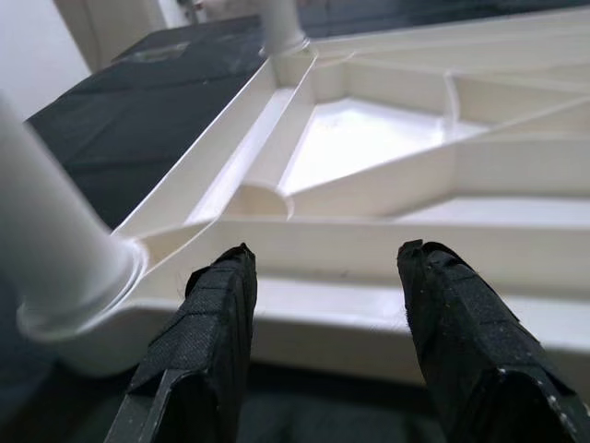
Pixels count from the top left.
camera proximity pixel x=563, y=121 vs pixel x=421, y=129	pixel x=563, y=121
spatial distance pixel x=383, y=182 to pixel x=407, y=136	8.1 centimetres
pixel x=39, y=365 z distance from camera	16.6 centimetres
pixel x=383, y=182/pixel x=407, y=136 farther from lens	pixel x=407, y=136
pixel x=221, y=318 distance to camera	6.9 centimetres
pixel x=394, y=142 depth (from camera)	25.4 centimetres
